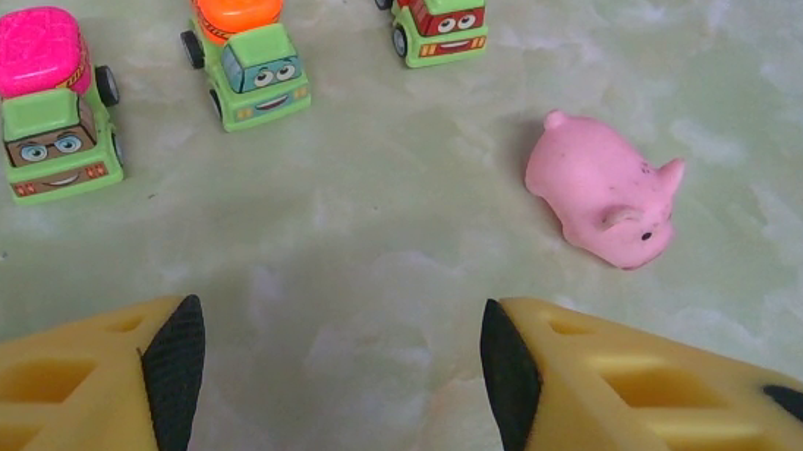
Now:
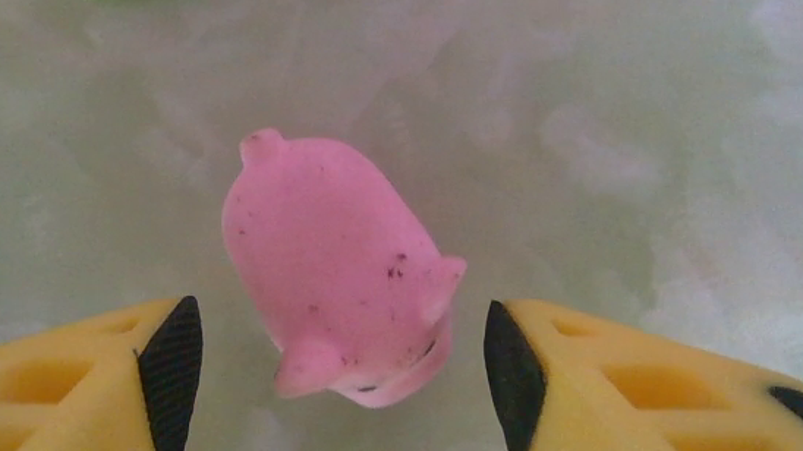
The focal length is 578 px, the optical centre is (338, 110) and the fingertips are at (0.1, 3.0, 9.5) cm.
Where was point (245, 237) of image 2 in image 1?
[564, 158]
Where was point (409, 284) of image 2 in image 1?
[655, 176]
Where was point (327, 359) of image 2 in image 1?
[627, 209]
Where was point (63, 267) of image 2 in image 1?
[421, 217]
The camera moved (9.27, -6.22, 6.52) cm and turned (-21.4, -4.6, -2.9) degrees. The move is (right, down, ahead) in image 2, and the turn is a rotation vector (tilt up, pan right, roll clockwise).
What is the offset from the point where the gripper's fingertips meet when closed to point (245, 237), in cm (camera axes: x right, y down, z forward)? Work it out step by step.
Match in image 1: (564, 158)
Lens distortion: small
Corrected for the turn = (564, 158) rotated by (21.4, 4.6, 2.9) degrees = (632, -51)
Disparity in x = 632 - 245 = 387 px
Pixels from centre = 632 - 338 = 294 px
Depth = (focal length × move right - pixels from centre × move ahead) / disparity = (578 × 9.27 - 294 × 6.52) / 387 = (5358.06 - 1916.88) / 387 = 3441.18 / 387 = 8.9 cm
Right of the camera = (x - centre x) × depth / focal length = (245 - 338) × 8.9 / 578 = -1.4 cm
Down from the camera = (y - centre y) × depth / focal length = (237 - 110) × 8.9 / 578 = 2.0 cm
Offset = (right, down, depth) - fingertips = (-1.4, 2.0, 8.9) - (0.1, 3.0, 9.5) = (-1.5, -1.0, -0.6) cm
Would the fingertips close on that exact spot? maybe
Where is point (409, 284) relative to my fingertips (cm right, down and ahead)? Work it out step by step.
Match in image 1: (655, 176)
Lens distortion: small
Corrected for the turn = (655, 176) rotated by (21.4, 4.6, 2.9) degrees = (729, -27)
Disparity in x = 729 - 409 = 320 px
Pixels from centre = 729 - 338 = 391 px
Depth = (focal length × move right - pixels from centre × move ahead) / disparity = (578 × 9.27 - 391 × 6.52) / 320 = (5358.06 - 2549.32) / 320 = 2808.74 / 320 = 8.8 cm
Right of the camera = (x - centre x) × depth / focal length = (409 - 338) × 8.8 / 578 = 1.1 cm
Down from the camera = (y - centre y) × depth / focal length = (284 - 110) × 8.8 / 578 = 2.6 cm
Offset = (right, down, depth) - fingertips = (1.1, 2.6, 8.8) - (0.1, 3.0, 9.5) = (1.0, -0.4, -0.7) cm
Would the fingertips close on that exact spot? yes
